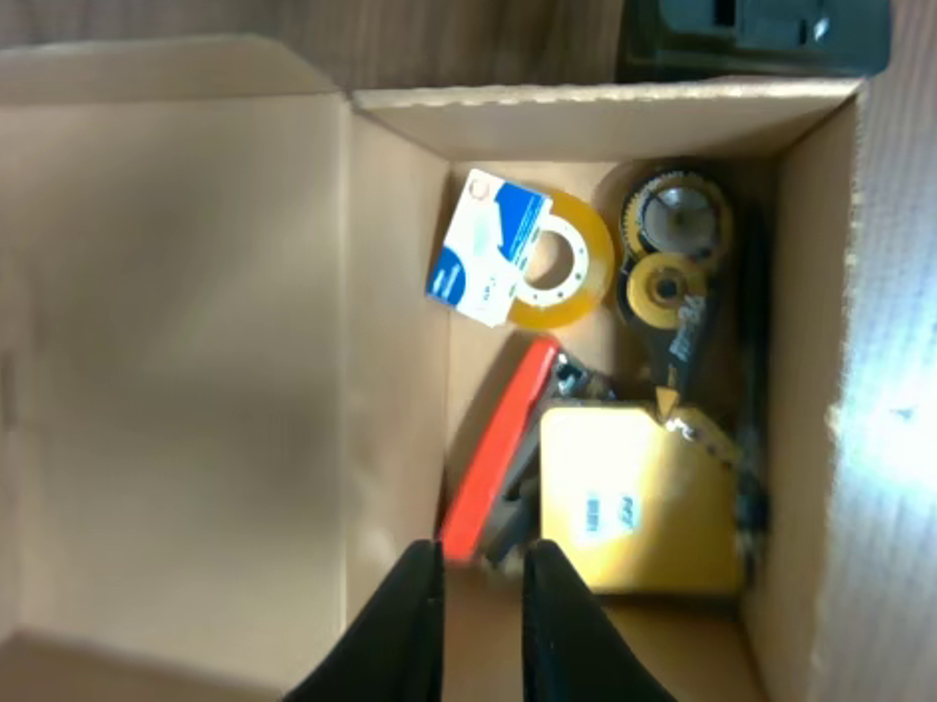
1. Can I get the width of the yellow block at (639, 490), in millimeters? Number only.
72
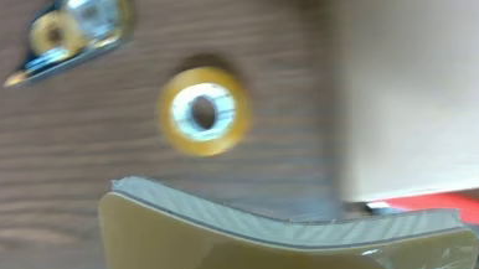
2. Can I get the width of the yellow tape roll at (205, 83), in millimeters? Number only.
60
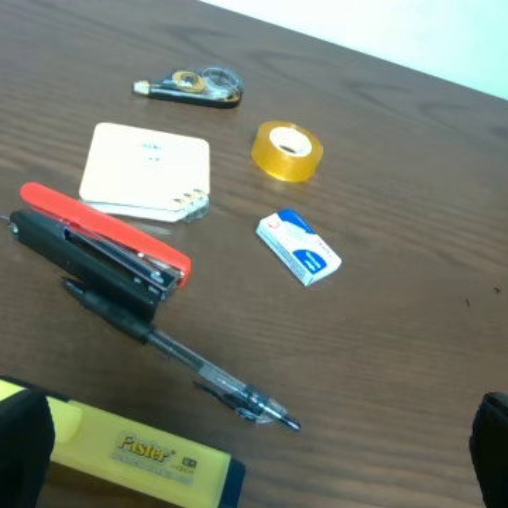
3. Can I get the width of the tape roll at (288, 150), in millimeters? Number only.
52
